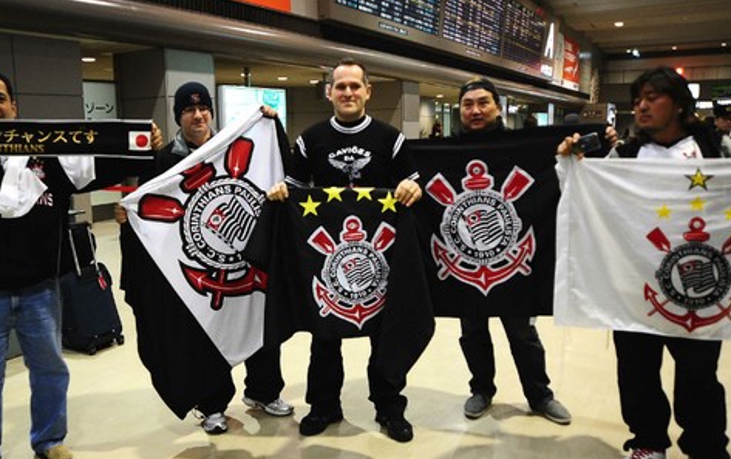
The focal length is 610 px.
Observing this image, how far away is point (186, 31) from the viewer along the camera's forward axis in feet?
22.3

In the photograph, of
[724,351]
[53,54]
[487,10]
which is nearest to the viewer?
[724,351]

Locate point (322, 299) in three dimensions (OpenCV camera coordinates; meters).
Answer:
(-0.19, 0.30, 2.60)

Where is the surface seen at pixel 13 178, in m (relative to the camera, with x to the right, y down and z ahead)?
(-1.33, -0.19, 2.23)

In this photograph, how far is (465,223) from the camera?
8.76 ft

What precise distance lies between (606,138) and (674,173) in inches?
13.4

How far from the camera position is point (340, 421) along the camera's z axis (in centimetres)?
286

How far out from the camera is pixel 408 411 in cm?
298

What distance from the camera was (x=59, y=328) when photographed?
2523 mm

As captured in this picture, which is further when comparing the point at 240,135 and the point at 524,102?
the point at 524,102

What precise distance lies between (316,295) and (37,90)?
562 cm

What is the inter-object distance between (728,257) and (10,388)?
3.48 metres

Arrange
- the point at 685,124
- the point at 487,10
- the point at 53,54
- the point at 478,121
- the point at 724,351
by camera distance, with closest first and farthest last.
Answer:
the point at 685,124 < the point at 478,121 < the point at 724,351 < the point at 53,54 < the point at 487,10

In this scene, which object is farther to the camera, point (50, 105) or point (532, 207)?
point (50, 105)

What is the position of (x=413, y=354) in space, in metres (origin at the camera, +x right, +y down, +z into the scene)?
(0.20, 0.52, 2.55)

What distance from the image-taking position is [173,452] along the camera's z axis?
2582mm

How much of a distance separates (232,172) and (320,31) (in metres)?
6.99

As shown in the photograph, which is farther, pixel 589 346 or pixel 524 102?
pixel 524 102

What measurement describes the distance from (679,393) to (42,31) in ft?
19.4

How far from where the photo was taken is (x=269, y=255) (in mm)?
2587

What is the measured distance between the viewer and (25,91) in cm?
655

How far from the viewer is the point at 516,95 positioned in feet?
52.1

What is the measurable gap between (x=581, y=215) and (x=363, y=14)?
7.63 metres
